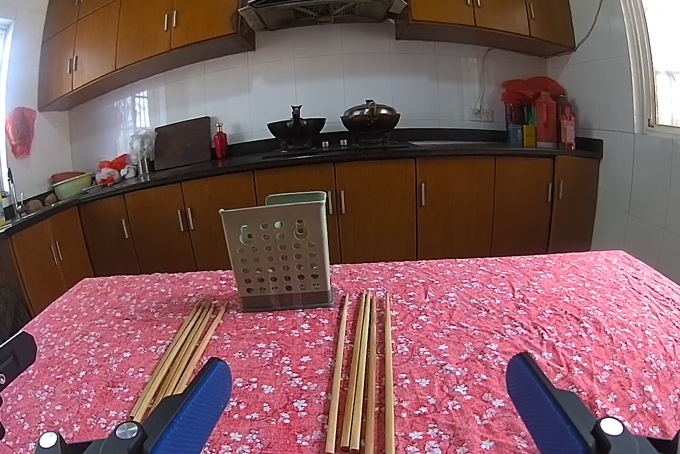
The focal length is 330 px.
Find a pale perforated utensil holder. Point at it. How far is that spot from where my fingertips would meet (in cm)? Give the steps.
Where the fingertips would meet: at (372, 354), depth ≈ 12.9 cm
Pale perforated utensil holder: at (279, 240), depth ≈ 41.0 cm
Forward = object depth - fingertip depth = 41.0 - 12.9 = 28.1 cm
Right of the fingertips ≈ -11.6 cm
Down from the fingertips ≈ -6.6 cm
Distance = √(forward² + right² + down²) = √(28.1² + (-11.6)² + (-6.6)²) = 31.1 cm
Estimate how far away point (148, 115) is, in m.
1.773
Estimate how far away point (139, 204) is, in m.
1.439
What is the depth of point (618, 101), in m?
1.346
